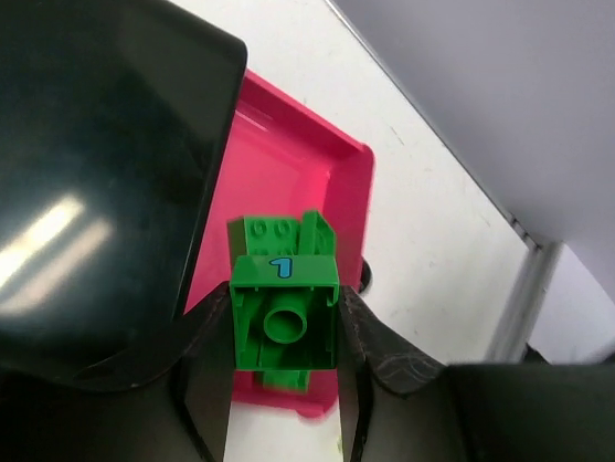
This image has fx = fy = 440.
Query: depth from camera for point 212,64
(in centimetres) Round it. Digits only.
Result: 20
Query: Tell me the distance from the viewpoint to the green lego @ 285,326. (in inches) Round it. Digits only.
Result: 5
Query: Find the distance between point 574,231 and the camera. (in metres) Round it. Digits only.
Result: 0.64
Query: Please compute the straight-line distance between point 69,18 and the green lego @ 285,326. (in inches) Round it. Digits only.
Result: 6
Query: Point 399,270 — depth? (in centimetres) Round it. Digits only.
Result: 48
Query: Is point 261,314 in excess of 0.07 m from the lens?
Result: yes
